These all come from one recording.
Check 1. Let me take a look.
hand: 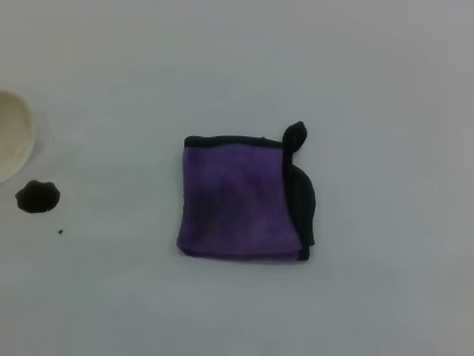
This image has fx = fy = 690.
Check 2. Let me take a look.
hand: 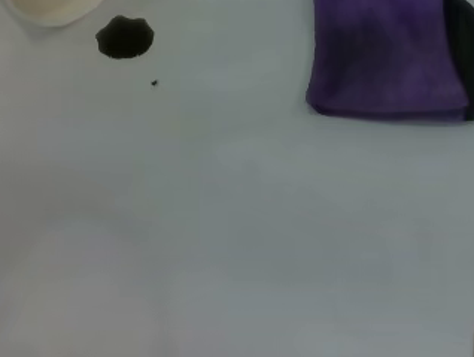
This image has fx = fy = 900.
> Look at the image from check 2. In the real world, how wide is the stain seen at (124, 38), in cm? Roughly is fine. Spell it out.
Four centimetres
